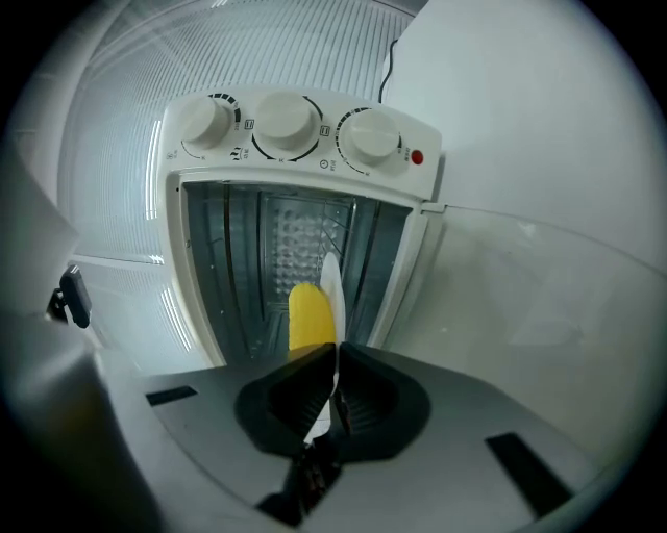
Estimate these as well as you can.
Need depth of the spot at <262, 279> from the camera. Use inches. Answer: 15
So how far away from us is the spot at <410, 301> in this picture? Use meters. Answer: 0.18
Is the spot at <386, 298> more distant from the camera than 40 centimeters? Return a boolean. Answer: false
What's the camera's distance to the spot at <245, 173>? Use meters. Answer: 0.10
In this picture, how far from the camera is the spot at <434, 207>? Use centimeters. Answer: 13
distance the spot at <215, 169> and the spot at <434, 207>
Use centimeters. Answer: 19
